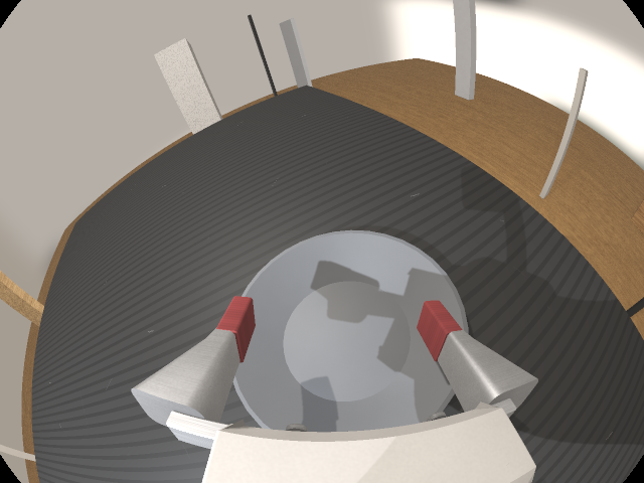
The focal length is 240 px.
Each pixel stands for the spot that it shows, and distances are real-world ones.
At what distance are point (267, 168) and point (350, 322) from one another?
0.793ft

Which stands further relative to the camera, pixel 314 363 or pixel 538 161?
pixel 538 161

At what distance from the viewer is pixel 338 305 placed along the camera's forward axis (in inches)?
6.65

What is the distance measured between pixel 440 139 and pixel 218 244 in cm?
210.7

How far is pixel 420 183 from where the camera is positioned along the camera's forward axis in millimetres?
235

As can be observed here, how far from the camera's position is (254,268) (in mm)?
212

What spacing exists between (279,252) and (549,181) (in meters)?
1.811

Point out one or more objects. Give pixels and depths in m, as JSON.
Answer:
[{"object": "plate", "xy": [345, 335], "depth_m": 0.154}]

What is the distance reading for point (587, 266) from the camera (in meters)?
0.127

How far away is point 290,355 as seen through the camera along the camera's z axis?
15.2 centimetres

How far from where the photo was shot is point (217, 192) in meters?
0.309

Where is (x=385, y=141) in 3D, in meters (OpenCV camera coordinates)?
(0.087, -0.136, 0.300)

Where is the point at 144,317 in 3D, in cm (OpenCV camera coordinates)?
(-19.2, 8.2, 20.1)

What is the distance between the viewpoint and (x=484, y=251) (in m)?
0.171

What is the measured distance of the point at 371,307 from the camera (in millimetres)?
162

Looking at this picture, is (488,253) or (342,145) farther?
(342,145)

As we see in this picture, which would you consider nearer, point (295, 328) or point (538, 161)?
point (295, 328)

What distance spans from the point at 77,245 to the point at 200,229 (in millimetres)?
462
